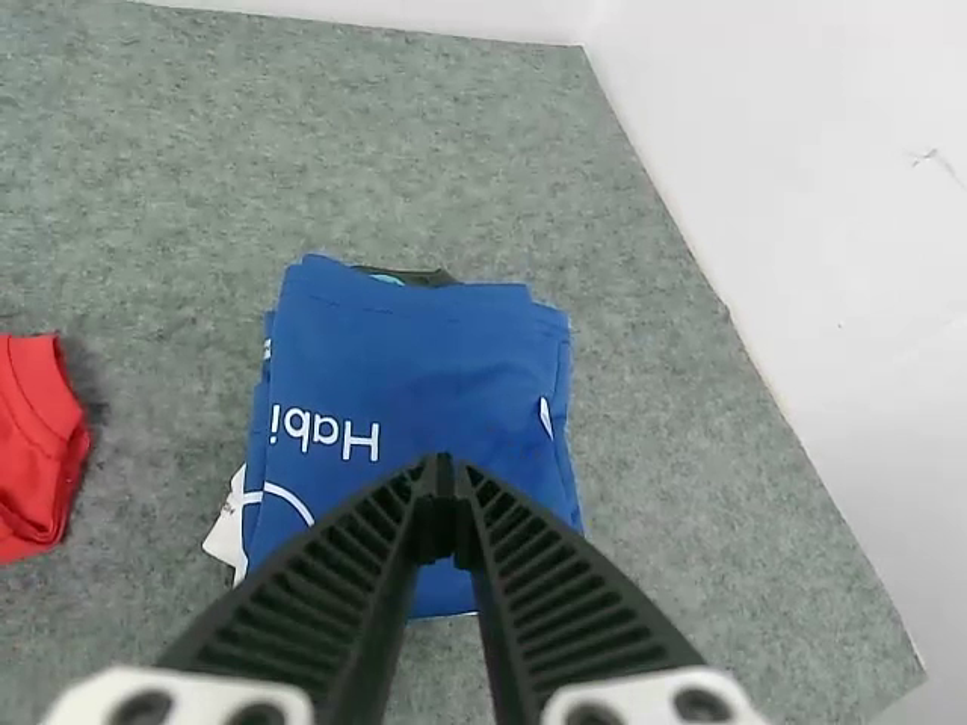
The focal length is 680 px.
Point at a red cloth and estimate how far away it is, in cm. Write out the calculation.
Location: (46, 441)
Endpoints: (45, 336), (45, 550)
Apparent size = 550 - 336 = 214 px
True size ≈ 9.6 cm
Distance from the camera = focal length * true size / apparent size = 680 * 9.6 / 214 = 30.5 cm
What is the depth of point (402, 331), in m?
0.350
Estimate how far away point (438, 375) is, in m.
0.350
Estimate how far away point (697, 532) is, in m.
0.447
